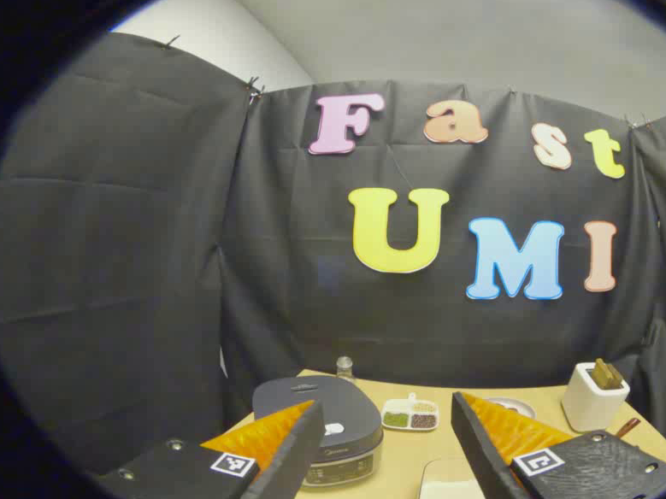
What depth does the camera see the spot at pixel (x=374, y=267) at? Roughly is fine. ~37 inches.
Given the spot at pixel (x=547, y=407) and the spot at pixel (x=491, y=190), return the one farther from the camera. The spot at pixel (x=491, y=190).
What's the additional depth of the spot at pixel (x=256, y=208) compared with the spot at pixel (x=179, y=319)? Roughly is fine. ~8 inches.
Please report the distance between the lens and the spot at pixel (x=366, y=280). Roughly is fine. ~37 inches.
